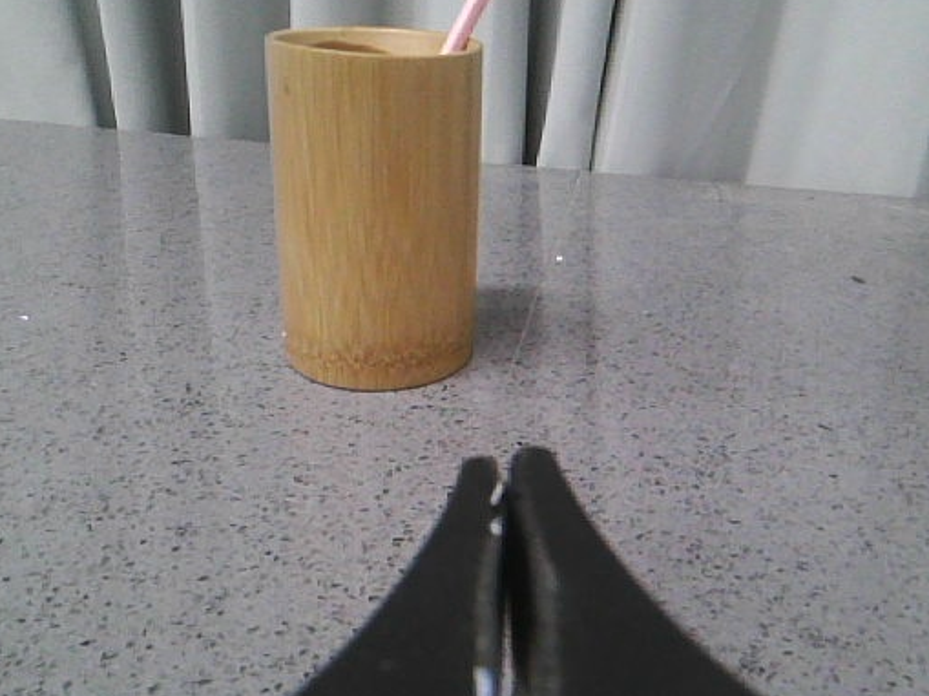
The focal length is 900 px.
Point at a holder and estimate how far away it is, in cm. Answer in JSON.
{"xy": [375, 205], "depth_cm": 31.7}
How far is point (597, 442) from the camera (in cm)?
32.1
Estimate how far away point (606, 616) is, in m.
0.075
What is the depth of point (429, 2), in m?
0.677
